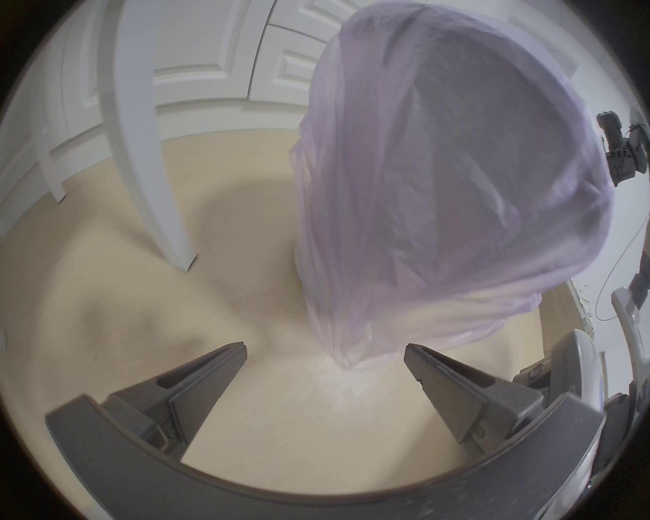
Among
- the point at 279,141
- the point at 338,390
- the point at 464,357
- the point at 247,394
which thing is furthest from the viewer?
the point at 279,141

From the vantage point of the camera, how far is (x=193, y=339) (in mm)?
141

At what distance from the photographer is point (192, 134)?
0.950 feet

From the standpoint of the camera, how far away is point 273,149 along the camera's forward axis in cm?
35.5

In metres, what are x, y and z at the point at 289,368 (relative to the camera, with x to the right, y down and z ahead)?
(-0.037, 0.112, 0.164)

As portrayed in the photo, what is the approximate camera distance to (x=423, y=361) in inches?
2.68

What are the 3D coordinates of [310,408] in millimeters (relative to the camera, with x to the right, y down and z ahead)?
(-15, 154, 149)

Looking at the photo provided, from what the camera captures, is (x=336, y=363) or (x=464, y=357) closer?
(x=336, y=363)

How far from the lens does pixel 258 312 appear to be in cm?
18.1

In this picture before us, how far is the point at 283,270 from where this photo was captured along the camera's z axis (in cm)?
21.7

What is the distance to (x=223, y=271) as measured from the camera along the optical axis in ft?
0.61

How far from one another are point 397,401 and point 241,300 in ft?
0.77

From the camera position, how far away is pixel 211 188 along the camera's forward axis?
238 mm

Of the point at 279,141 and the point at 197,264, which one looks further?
the point at 279,141

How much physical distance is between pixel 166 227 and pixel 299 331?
0.546 feet

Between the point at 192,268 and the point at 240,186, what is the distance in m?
0.16

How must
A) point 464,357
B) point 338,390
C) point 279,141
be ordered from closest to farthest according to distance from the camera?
point 338,390
point 464,357
point 279,141

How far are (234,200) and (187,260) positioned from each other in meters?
0.12

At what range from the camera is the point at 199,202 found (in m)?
0.22

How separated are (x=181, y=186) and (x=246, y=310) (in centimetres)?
22.9

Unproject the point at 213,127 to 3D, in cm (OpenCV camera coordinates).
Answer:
(-26.5, -31.8, 31.1)

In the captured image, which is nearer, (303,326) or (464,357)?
(303,326)

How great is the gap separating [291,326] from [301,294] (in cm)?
4.2
